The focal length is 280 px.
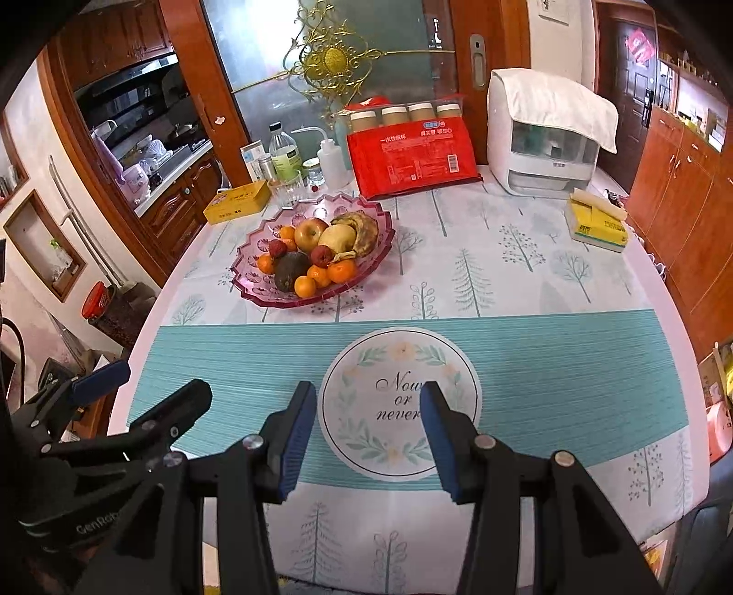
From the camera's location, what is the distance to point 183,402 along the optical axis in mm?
108

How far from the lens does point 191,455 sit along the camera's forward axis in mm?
316

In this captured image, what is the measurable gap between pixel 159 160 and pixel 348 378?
1.761 m

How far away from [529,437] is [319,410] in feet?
0.870

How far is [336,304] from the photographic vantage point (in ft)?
1.427

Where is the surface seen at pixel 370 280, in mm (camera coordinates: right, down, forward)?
(5, -56, 453)

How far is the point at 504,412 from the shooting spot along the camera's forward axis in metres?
0.298

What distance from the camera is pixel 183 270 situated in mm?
584

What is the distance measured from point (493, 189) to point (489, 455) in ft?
2.154

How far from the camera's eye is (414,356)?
36.4 centimetres

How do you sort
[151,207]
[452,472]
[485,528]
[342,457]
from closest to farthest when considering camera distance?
[485,528] < [452,472] < [342,457] < [151,207]

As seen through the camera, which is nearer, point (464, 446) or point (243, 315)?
point (464, 446)

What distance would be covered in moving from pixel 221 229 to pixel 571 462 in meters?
0.801

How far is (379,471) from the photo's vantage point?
0.934ft

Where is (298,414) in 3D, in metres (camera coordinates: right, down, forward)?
(-0.025, 0.036, 0.096)

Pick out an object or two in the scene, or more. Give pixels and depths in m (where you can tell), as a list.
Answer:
- pink glass fruit bowl (256, 288)
- dark avocado (289, 270): 0.420 m
- round printed emblem (398, 402): 0.331 m
- apple (310, 234): 0.466 m
- brown-spotted banana (364, 231): 0.418 m

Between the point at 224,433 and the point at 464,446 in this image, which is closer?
the point at 464,446

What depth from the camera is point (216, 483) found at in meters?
0.062
